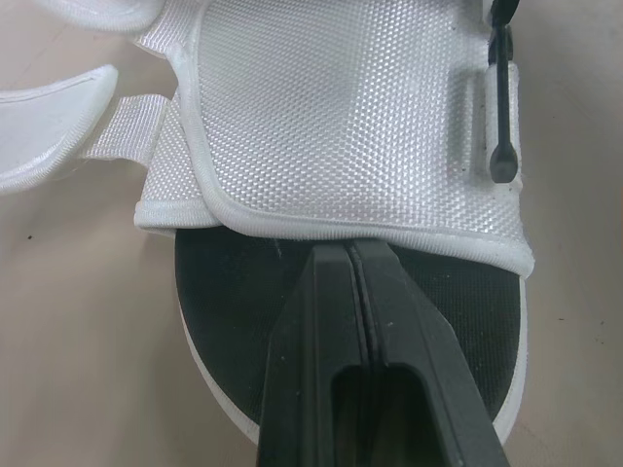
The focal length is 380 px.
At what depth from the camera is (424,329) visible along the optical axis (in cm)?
6.2

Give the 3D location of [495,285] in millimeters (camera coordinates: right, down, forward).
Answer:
(45, 13, 94)

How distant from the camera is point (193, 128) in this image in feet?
0.371

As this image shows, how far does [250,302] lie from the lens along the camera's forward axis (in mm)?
101

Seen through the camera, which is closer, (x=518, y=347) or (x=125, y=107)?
(x=518, y=347)

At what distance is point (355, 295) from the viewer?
0.066 m

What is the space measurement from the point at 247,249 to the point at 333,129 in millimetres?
39

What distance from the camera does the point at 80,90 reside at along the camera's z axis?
0.393 ft

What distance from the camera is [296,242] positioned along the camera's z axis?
4.02 inches

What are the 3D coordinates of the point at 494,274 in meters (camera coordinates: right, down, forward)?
(0.045, 0.010, 0.094)

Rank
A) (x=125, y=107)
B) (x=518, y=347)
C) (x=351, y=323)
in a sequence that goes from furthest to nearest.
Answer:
(x=125, y=107) > (x=518, y=347) > (x=351, y=323)

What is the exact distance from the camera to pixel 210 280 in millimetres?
104

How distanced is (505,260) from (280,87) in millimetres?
75

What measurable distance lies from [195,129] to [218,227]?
31 millimetres

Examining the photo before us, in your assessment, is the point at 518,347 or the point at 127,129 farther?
the point at 127,129

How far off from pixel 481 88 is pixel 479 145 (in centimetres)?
1.8

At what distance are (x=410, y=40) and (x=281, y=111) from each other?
0.041 meters

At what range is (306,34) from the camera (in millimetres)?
111

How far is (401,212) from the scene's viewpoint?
0.289 ft

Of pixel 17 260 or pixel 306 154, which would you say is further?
pixel 17 260

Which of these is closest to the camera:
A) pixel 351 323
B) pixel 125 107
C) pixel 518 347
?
pixel 351 323

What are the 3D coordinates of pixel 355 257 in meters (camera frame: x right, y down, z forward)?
(0.009, 0.005, 0.077)

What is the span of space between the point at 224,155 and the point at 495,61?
0.254ft
